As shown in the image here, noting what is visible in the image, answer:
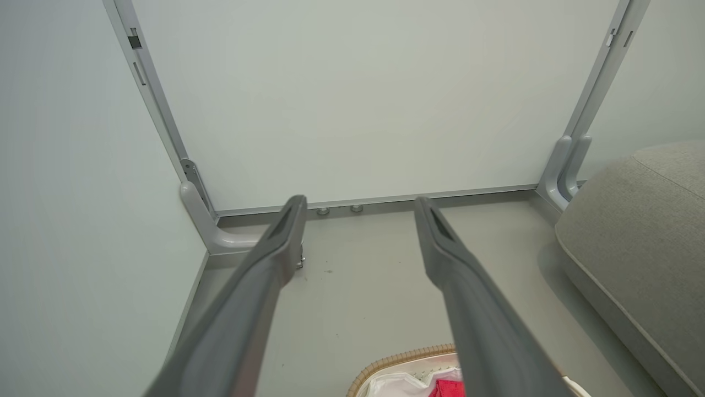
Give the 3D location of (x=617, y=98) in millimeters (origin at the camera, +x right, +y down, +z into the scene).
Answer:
(689, -240, 667)

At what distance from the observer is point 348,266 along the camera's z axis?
26.04 inches

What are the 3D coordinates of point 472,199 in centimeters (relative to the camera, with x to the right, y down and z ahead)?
(38.8, 2.9, 86.9)

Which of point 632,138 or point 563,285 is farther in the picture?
point 632,138

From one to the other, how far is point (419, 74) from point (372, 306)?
0.506 m

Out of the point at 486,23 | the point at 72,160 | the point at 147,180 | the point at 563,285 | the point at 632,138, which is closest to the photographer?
the point at 72,160

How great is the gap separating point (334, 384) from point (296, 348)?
0.098 meters

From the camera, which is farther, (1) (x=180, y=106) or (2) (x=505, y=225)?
(2) (x=505, y=225)

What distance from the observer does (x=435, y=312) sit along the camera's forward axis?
1.850 ft

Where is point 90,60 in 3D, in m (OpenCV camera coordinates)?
(-0.316, -0.156, 0.303)

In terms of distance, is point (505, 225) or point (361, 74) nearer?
point (361, 74)

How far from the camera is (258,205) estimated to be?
0.708 m

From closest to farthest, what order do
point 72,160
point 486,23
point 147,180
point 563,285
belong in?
point 72,160 → point 147,180 → point 486,23 → point 563,285

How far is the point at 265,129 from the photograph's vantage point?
58.8 centimetres

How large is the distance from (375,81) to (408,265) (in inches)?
17.15

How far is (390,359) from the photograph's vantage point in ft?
1.160

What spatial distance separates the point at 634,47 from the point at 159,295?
3.633 feet

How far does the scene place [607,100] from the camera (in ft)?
2.189

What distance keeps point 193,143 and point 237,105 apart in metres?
0.137

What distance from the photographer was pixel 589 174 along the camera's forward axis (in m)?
0.815

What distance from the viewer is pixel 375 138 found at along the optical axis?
0.640 meters

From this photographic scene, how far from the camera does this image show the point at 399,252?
69.4 centimetres

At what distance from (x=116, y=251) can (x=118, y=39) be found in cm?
28.9
